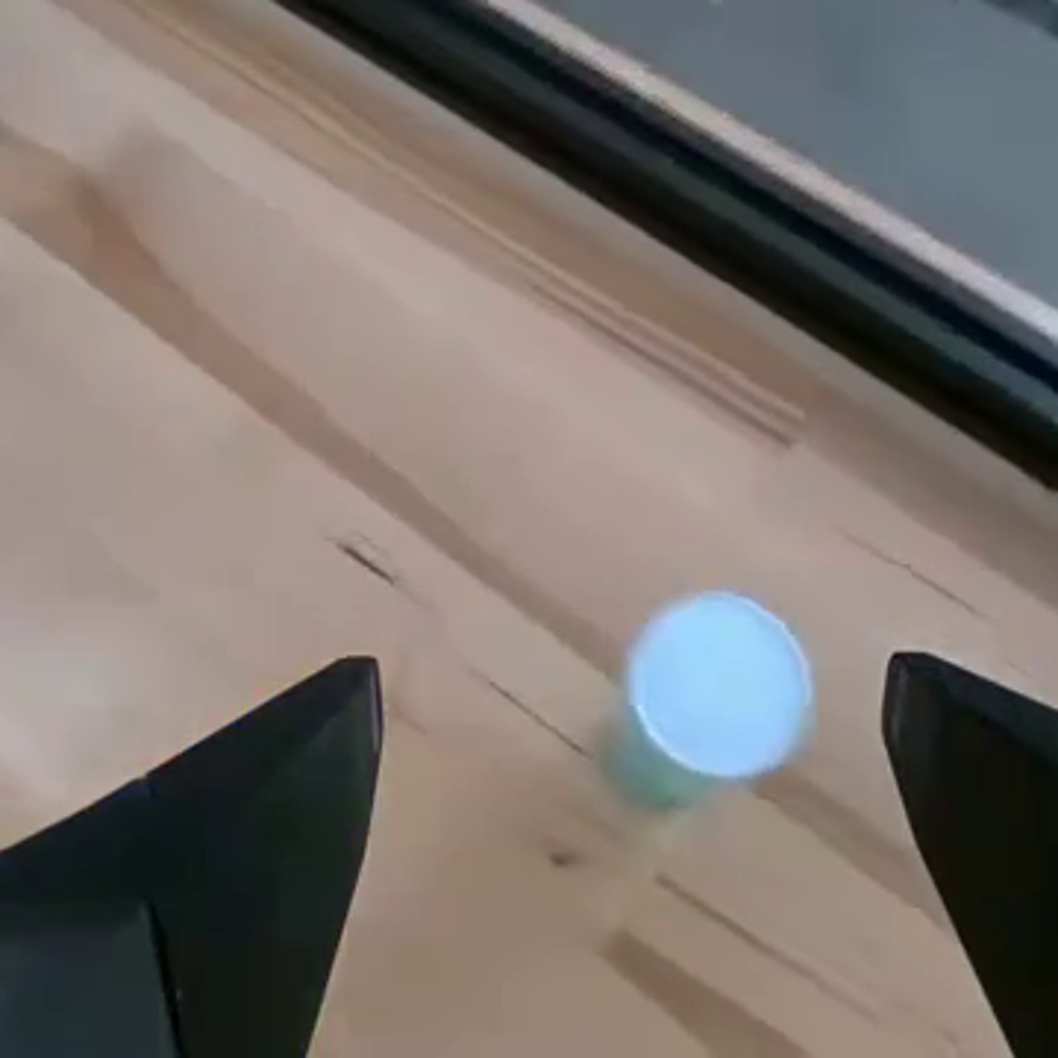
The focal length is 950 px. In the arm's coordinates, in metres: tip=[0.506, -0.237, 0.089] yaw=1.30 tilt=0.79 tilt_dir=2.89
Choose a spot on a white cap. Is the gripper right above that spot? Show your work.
White cap: at (721, 695)
Spot straight below the gripper: (618, 792)
Offset right in the picture ≈ 0.013 m
Offset up in the picture ≈ 0.006 m
Picture right, in the arm's axes = (cos(yaw), sin(yaw)) = (cos(1.30), sin(1.30)) = (0.267, 0.964)
Picture up, in the arm's axes = (-sin(yaw), cos(yaw)) = (-0.964, 0.267)
Move = offset right × picture right + offset up × picture up = 0.013 × (0.267, 0.964) + 0.006 × (-0.964, 0.267) = (-0.002, 0.014) m
New position = tip + move = (0.506, -0.237) + (-0.002, 0.014) = (0.504, -0.223) m
Length of the move = √((-0.002)² + 0.014²) = 0.014 m
Lined up (within 0.02 m)? 0.014 < 0.02, so yes
